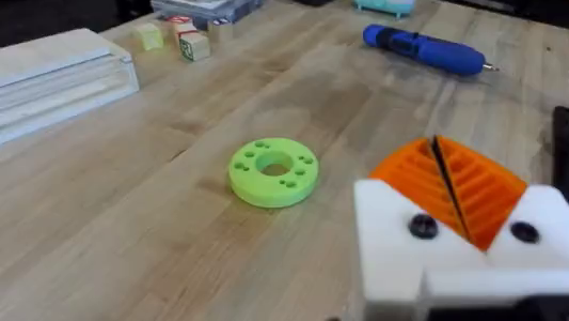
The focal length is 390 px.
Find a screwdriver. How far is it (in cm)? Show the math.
Pixel: (449, 57)
Opposite edges: (364, 32), (499, 70)
Size in the image = sqrt((499 - 364)^2 + (70 - 32)^2) = 140 px
Real size: about 23.5 cm
Distance = focal length * real size / size in the image = 390 * 23.5 / 140 = 65.5 cm
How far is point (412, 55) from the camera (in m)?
0.636
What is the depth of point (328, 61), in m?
0.623
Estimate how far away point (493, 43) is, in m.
0.748
